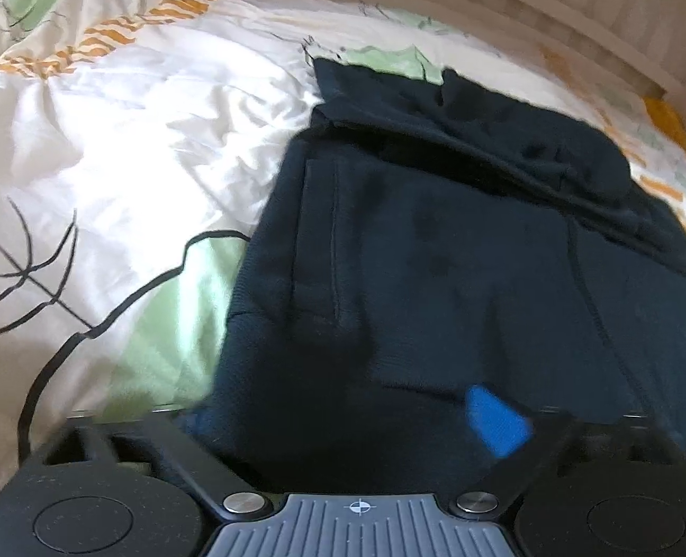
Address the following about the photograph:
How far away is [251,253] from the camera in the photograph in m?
0.162

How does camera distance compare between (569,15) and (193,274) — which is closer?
(193,274)

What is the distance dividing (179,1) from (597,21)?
4.087 feet

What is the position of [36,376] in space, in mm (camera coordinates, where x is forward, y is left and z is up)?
(90, 93, -28)

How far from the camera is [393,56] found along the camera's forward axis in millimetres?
539

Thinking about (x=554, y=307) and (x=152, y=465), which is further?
(x=554, y=307)

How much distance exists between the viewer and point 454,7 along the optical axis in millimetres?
975

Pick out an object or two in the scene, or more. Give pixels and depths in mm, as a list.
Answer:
- bedspread (99, 145): 214 mm

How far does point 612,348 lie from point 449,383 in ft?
0.392

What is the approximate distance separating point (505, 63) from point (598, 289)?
59.6 centimetres

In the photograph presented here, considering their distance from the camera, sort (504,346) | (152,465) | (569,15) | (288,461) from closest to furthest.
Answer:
(152,465), (288,461), (504,346), (569,15)

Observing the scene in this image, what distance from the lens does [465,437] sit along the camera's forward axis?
0.129 metres

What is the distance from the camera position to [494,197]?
271 mm

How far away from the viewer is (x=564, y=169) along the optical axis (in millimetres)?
281

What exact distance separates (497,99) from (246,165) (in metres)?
0.306

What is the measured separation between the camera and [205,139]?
237mm

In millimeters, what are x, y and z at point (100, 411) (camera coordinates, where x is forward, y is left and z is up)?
(104, 79, -41)

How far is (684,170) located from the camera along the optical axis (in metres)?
0.641
